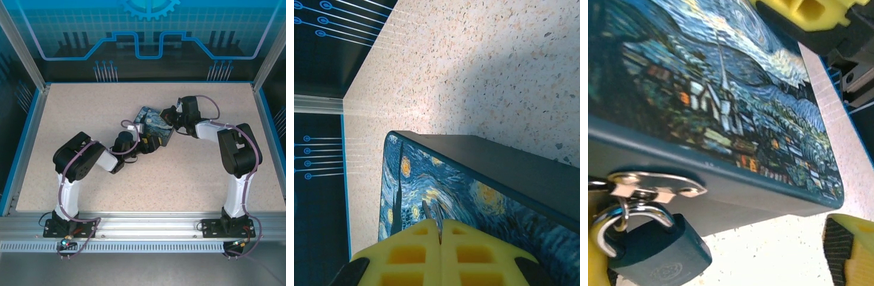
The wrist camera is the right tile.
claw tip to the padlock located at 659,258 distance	1.0 in.
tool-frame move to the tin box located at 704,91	Left: 0.2 in, up: 2.0 in, back: 0.2 in.
